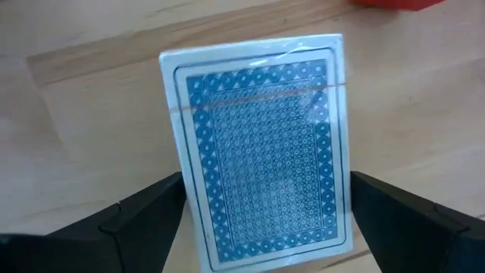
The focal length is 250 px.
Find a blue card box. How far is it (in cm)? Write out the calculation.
Pixel: (261, 148)
Edges: (181, 165), (348, 144)
Apparent size = sqrt((348 - 181)^2 + (165 - 144)^2) = 168 px
Real size ≈ 6.0 cm
Depth = focal length * real size / apparent size = 250 * 6.0 / 168 = 8.9 cm
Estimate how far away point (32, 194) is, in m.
0.097
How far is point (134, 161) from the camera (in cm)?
9.9
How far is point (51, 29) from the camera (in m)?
0.086
